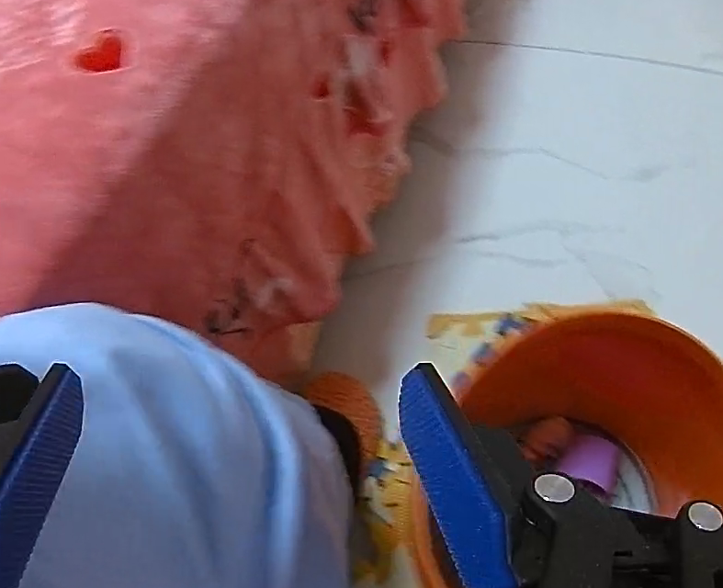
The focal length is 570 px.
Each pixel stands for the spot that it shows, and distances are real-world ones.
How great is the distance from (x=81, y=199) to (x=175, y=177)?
79 mm

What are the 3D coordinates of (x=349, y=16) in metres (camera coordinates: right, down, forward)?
(-0.003, -0.290, 0.549)

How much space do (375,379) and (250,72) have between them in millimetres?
435

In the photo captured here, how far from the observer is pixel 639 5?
0.929 metres

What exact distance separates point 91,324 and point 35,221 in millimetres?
93

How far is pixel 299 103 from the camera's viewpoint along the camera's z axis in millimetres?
505

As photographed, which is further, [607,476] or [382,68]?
[382,68]

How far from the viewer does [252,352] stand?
56.4cm

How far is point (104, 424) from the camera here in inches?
9.14

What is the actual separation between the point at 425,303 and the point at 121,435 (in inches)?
22.42

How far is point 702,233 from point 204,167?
0.678 meters

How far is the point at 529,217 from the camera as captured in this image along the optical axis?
789 mm

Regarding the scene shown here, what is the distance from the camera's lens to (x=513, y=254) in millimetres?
769

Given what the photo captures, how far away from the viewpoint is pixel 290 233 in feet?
1.728

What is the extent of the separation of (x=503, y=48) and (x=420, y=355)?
59.7 cm

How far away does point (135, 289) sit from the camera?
1.231ft

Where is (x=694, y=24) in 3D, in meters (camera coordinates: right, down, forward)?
(0.679, -0.478, 0.875)

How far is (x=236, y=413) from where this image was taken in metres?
0.314

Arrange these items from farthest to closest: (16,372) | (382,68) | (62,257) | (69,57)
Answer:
(382,68), (69,57), (62,257), (16,372)

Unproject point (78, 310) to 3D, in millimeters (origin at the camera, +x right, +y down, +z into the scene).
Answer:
(-153, 12, 283)

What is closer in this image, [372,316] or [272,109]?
[272,109]

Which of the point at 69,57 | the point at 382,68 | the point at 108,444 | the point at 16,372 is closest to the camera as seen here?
the point at 16,372

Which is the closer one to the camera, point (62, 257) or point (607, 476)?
point (62, 257)
